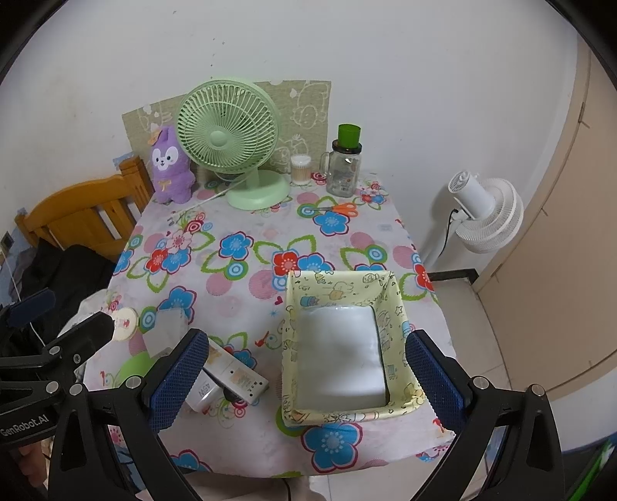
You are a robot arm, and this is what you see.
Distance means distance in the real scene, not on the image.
est. distance the point at 295,70 to the point at 248,173:
30.0 centimetres
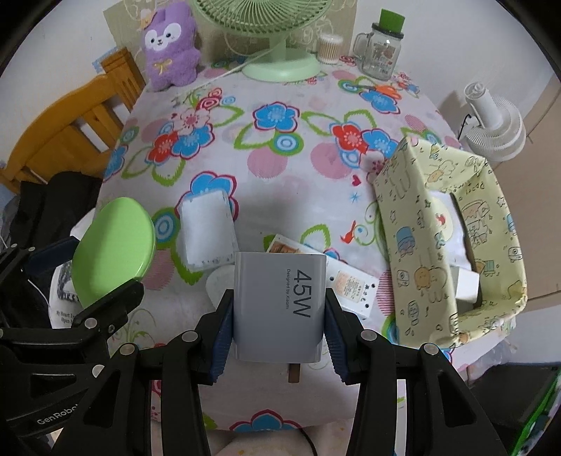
est. distance the point at 262,367 to the point at 432,274:
18.6 centimetres
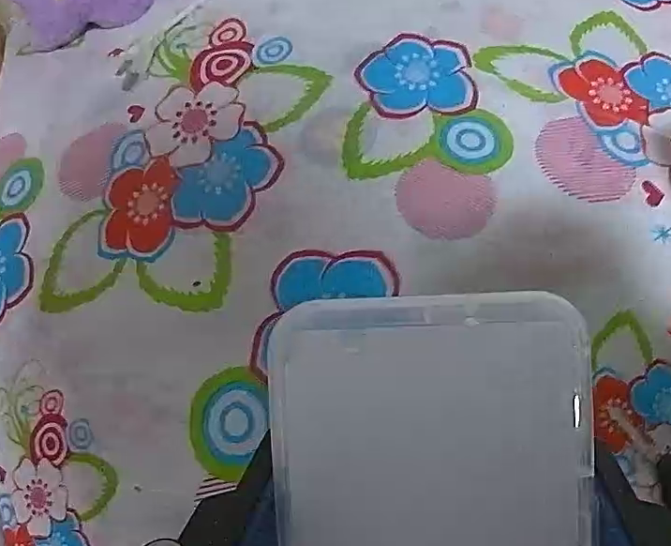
est. distance the point at 179,442 to the point at 487,155:
23.1 centimetres
